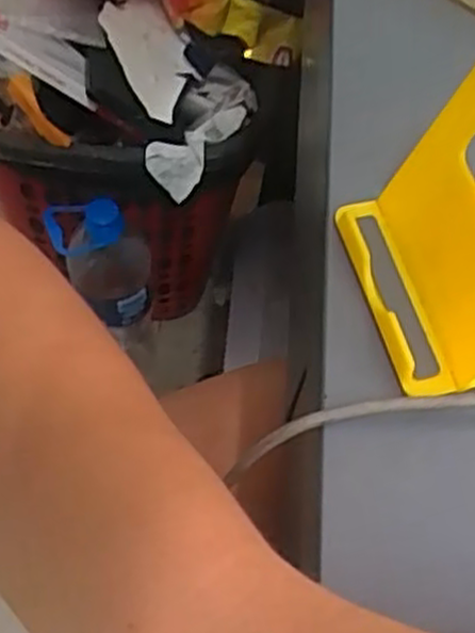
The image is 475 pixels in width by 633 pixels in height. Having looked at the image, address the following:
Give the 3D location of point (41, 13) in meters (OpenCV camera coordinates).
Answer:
(-0.170, -0.261, 0.746)

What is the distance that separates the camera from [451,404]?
0.227 m

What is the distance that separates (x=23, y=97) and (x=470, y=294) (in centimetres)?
58.7

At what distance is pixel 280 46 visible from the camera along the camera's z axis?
0.801 meters

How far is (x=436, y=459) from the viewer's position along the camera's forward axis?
0.227 meters

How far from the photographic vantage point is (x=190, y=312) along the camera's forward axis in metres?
1.085

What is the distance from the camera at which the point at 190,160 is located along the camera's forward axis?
2.430ft

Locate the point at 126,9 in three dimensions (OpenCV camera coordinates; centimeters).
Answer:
(-10.0, -27.7, 77.6)

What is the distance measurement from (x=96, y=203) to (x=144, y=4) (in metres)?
0.186

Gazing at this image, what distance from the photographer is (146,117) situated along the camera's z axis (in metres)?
0.728

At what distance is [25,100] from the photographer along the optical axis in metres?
0.728

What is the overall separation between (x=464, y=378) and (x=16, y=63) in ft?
1.968

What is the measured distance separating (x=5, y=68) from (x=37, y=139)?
0.061 meters

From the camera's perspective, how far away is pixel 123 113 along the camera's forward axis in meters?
0.726

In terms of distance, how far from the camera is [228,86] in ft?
2.719

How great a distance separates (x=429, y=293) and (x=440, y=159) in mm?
39

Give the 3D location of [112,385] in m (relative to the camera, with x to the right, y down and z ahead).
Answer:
(-0.030, 0.017, 0.198)
